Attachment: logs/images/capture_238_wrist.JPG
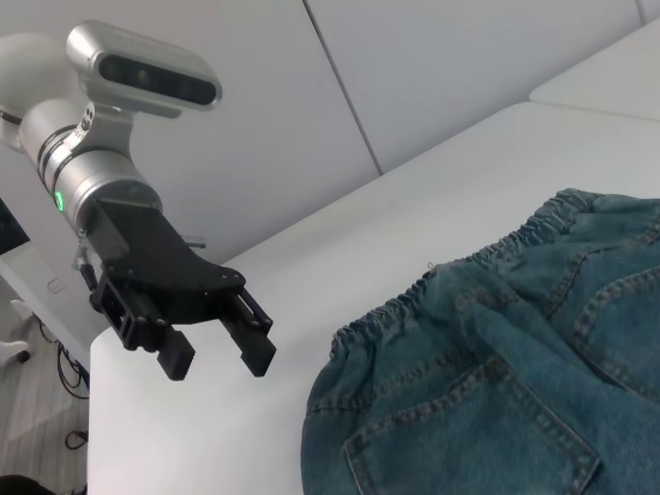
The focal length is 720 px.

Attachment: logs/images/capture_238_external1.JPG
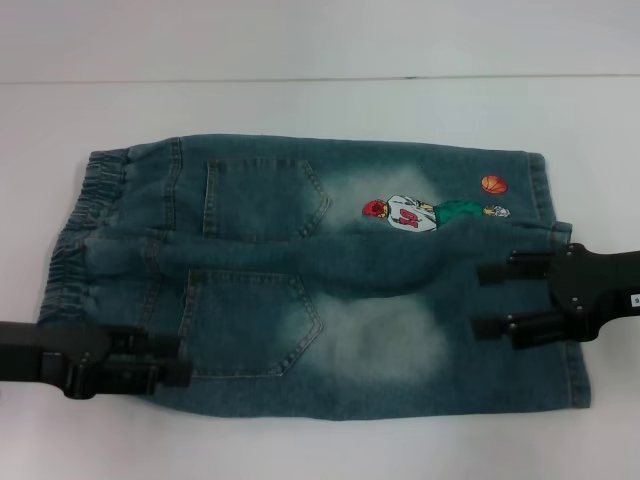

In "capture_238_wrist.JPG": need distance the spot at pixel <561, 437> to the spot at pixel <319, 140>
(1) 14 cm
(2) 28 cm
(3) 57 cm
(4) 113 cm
(3) 57 cm
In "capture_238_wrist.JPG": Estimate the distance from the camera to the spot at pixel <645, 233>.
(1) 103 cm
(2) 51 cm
(2) 51 cm
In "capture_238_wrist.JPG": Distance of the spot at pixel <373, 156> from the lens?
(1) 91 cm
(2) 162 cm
(1) 91 cm
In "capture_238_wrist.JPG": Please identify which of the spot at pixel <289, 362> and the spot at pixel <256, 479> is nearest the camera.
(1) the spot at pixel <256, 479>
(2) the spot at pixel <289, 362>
(1) the spot at pixel <256, 479>
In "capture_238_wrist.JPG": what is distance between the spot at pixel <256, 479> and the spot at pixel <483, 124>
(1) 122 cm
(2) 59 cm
(2) 59 cm
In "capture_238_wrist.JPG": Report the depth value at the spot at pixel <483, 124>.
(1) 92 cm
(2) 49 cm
(1) 92 cm
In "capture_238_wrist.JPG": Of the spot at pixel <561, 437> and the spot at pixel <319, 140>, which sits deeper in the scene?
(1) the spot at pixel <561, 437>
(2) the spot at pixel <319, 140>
(2) the spot at pixel <319, 140>
